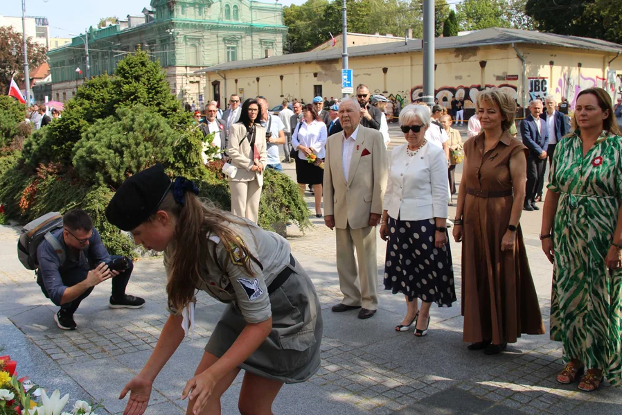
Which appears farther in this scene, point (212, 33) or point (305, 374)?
point (212, 33)

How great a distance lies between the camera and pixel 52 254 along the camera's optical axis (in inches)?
205

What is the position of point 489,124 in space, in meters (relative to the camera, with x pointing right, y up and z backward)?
(1.31, 0.61, -4.73)

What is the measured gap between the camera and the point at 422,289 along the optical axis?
5.23m

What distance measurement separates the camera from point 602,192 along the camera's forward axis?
4157mm

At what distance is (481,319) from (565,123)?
8.16 meters

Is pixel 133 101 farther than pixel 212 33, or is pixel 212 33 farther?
pixel 212 33

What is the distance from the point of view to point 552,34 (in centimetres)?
4342

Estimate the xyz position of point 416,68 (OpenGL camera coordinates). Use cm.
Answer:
(648, 850, -3927)

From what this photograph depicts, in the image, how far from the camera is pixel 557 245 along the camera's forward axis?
440cm

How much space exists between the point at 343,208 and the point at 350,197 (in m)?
0.12

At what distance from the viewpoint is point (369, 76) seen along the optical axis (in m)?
42.3

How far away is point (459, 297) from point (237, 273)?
14.2 ft

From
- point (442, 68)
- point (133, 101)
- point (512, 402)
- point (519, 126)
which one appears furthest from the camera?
point (442, 68)

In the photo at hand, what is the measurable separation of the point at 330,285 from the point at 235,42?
6655 centimetres

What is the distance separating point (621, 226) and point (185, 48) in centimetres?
6406

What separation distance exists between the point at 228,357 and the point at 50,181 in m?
8.16

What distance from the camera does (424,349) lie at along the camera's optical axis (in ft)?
16.5

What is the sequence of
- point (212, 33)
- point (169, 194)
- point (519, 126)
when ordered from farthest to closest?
point (212, 33) → point (519, 126) → point (169, 194)

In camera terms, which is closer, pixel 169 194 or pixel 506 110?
pixel 169 194

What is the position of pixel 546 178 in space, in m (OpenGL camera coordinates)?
(6.09, 0.76, -16.72)

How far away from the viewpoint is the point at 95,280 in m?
4.53

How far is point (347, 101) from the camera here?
5839 millimetres
